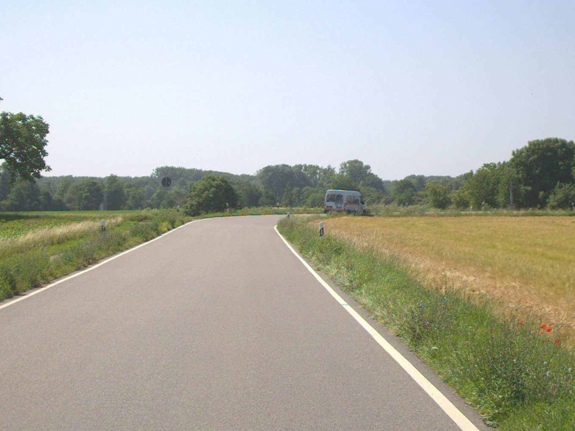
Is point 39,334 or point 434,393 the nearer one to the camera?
point 434,393

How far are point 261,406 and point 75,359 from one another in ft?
13.2

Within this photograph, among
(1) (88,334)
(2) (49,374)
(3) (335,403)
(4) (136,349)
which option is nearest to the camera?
(3) (335,403)

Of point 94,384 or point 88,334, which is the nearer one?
point 94,384

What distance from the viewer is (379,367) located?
1395 centimetres

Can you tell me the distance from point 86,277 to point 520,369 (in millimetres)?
21527

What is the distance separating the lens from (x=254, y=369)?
44.7 ft

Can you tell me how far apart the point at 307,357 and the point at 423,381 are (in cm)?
214

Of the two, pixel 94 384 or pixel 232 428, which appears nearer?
pixel 232 428

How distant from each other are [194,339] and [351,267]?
48.7 feet

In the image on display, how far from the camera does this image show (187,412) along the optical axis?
1085 centimetres

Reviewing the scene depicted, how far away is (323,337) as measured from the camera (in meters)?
17.1

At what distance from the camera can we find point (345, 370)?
45.0 feet

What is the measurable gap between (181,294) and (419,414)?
555 inches

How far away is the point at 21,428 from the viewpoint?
399 inches

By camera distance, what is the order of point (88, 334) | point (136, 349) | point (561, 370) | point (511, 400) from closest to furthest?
point (561, 370) → point (511, 400) → point (136, 349) → point (88, 334)

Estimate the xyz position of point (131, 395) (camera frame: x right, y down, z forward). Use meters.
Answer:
(-1.24, 1.43, 11.65)

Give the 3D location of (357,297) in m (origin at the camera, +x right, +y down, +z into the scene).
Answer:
(1.20, 1.41, 25.07)

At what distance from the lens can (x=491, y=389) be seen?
1113cm

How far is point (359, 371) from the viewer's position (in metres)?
13.5

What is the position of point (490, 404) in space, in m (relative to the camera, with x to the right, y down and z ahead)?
(1.55, 1.43, 11.10)

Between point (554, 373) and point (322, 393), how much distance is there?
295cm

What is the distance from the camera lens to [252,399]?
11.5 m
